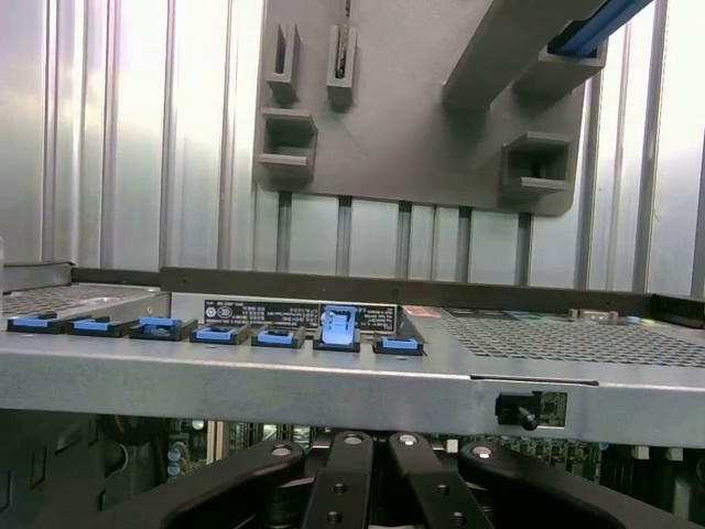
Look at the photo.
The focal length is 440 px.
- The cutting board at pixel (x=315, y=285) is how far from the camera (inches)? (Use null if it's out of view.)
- null
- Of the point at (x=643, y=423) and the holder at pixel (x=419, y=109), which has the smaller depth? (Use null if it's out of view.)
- the point at (x=643, y=423)
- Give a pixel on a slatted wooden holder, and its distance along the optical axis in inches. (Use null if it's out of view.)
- null
